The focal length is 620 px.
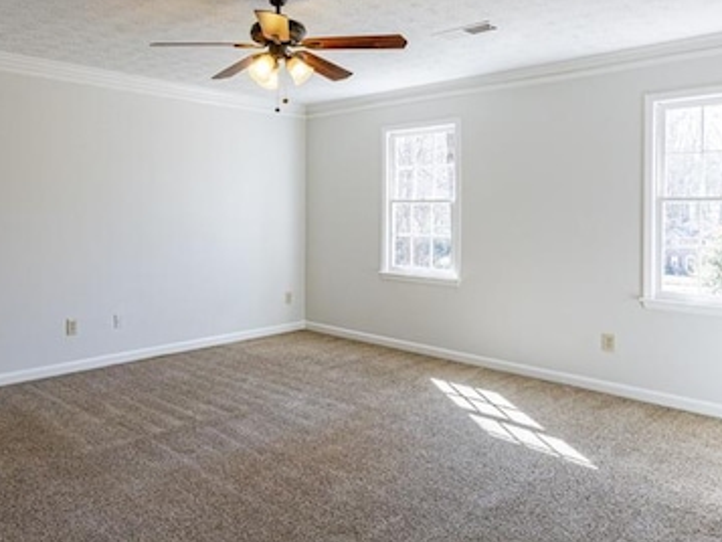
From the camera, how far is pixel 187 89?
18.4 feet

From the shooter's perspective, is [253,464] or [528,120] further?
[528,120]

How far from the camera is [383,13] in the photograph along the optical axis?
12.4 feet

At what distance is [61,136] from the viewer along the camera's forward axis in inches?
188

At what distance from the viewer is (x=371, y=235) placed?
6.55m

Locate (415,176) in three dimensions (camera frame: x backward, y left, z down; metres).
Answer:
(-6.30, -0.50, -0.94)

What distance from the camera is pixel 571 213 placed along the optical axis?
5.33 metres

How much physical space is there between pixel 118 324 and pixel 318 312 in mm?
2428

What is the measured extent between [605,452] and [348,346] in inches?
113

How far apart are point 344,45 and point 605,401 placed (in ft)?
10.9

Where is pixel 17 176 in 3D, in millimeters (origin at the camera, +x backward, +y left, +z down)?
(-4508, 2718, -737)

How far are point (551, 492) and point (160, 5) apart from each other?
11.0 ft

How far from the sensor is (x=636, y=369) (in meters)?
5.13

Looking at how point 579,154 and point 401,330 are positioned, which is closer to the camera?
point 579,154

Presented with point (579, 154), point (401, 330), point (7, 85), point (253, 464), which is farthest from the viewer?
point (401, 330)

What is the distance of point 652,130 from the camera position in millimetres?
4893

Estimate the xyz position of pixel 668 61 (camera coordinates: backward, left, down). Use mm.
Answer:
(-4787, -2116, -1496)

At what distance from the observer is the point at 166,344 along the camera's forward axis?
573cm

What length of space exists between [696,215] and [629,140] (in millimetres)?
686

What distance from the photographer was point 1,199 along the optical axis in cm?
442

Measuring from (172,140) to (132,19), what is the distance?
6.68 ft

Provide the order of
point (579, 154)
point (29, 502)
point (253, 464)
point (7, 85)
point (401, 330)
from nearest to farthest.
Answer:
point (29, 502) < point (253, 464) < point (7, 85) < point (579, 154) < point (401, 330)

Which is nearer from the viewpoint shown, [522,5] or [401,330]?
[522,5]
